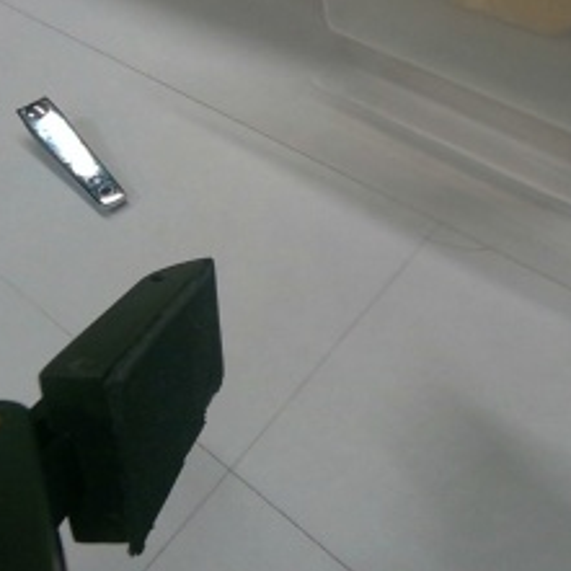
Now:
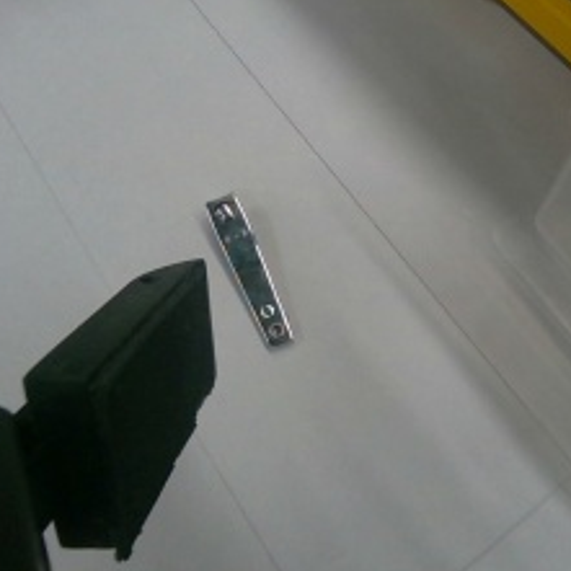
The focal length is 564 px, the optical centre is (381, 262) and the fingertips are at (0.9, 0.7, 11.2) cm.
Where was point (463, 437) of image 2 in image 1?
[319, 230]
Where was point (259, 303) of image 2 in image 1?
[85, 179]
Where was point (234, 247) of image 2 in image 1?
[50, 139]
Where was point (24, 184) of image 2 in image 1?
out of view
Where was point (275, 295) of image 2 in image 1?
[103, 171]
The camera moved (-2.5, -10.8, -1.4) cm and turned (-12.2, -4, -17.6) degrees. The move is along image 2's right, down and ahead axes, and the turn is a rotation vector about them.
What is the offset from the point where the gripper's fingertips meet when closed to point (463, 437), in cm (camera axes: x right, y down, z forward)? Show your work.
Match in image 1: (319, 230)
Lens distortion: small
Corrected for the turn = (319, 230) rotated by (12.2, 4, 17.6) degrees = (388, 96)
Shift in y = 96 − 437 = -341 px
Pixels from centre = 96 − 262 = -166 px
Depth = (focal length × move down − pixels from centre × move ahead) ÷ shift = (564 × (-10.8) − (-166) × (-1.4)) ÷ (-341) = (-6091.2 − 232.4) ÷ (-341) = -6323.6 ÷ (-341) = 18.5 cm
Right of the camera = (x − centre x) × depth ÷ focal length = (463 − 381) × 18.5 ÷ 564 = 2.7 cm
Down from the camera = (y − centre y) × depth ÷ focal length = (437 − 262) × 18.5 ÷ 564 = 5.7 cm
From the fingertips = (right, down, depth) − fingertips = (2.7, 5.7, 18.5) − (0.9, 0.7, 11.2) = (1.8, 5.0, 7.3) cm
Between the fingers? no
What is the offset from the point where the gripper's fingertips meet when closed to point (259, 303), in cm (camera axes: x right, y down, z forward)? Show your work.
Match in image 1: (85, 179)
Lens distortion: small
Corrected for the turn = (85, 179) rotated by (12.2, 4, 17.6) degrees = (172, -29)
Shift in y = -29 − 303 = -332 px
Pixels from centre = -29 − 262 = -291 px
Depth = (focal length × move down − pixels from centre × move ahead) ÷ shift = (564 × (-10.8) − (-291) × (-1.4)) ÷ (-332) = (-6091.2 − 407.4) ÷ (-332) = -6498.6 ÷ (-332) = 19.6 cm
Right of the camera = (x − centre x) × depth ÷ focal length = (259 − 381) × 19.6 ÷ 564 = -4.2 cm
Down from the camera = (y − centre y) × depth ÷ focal length = (303 − 262) × 19.6 ÷ 564 = 1.4 cm
From the fingertips = (right, down, depth) − fingertips = (-4.2, 1.4, 19.6) − (0.9, 0.7, 11.2) = (-5.1, 0.7, 8.4) cm
Between the fingers? no
